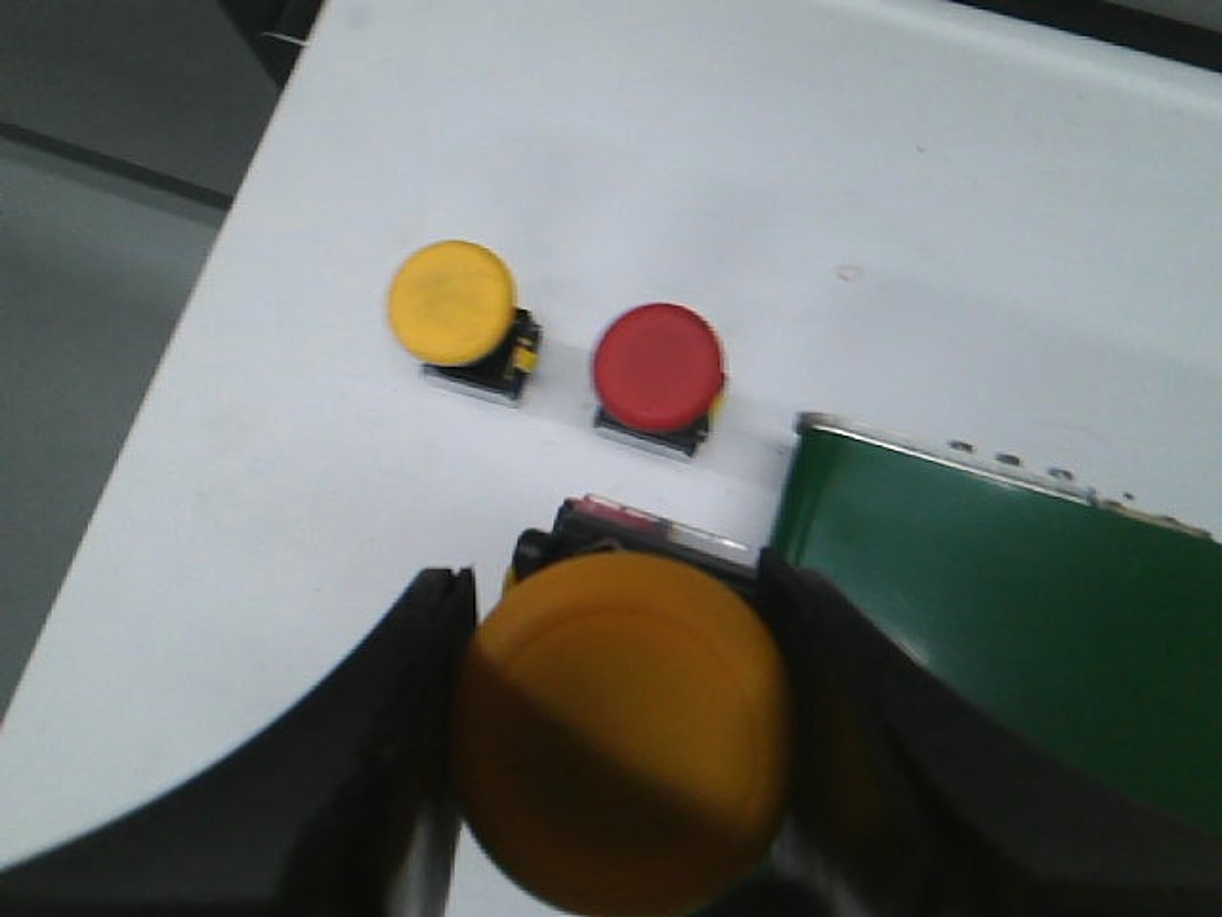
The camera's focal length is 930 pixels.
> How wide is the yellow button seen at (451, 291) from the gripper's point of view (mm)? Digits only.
36
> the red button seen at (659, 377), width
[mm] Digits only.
37
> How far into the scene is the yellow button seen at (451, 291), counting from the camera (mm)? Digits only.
275
